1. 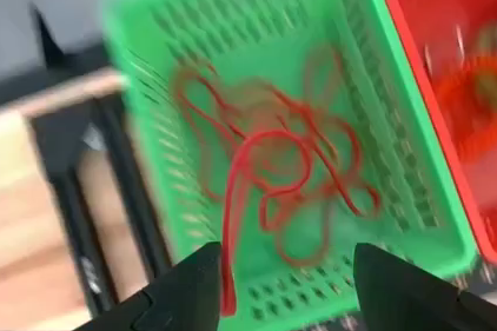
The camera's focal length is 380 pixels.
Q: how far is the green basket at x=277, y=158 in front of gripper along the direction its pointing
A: about 10.5 cm
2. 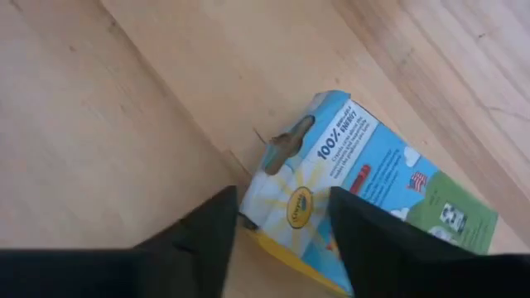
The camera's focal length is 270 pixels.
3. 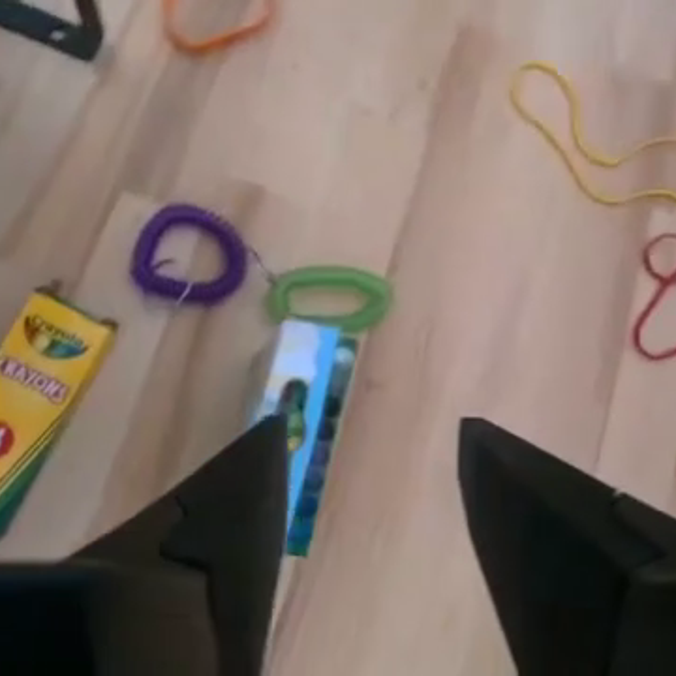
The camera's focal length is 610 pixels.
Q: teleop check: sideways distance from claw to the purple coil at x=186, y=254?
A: 7.5 cm left
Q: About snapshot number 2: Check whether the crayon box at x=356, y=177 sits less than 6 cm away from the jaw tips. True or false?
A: true
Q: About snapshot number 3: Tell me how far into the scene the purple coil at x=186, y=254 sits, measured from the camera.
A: about 28.9 cm
